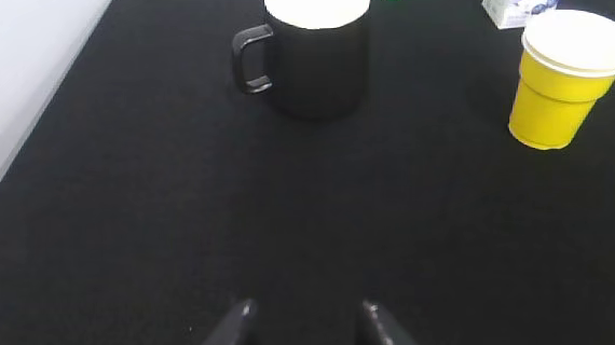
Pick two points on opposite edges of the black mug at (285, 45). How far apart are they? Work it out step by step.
Physical span ≈ 10.6 cm
Edges: (232, 44), (367, 47)
Span in the image = √((367 − 232)² + (47 − 44)²) = 135 px
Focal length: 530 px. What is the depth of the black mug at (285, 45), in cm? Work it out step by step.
Distance from the camera = focal length × physical span ÷ span in the image = 530 × 10.6 ÷ 135 = 41.6 cm
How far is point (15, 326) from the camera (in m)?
0.316
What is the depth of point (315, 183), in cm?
38.7
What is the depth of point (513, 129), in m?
0.417
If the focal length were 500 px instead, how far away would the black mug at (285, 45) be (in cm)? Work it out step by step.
Distance from the camera = focal length × physical span ÷ span in the image = 500 × 10.6 ÷ 135 = 39.3 cm
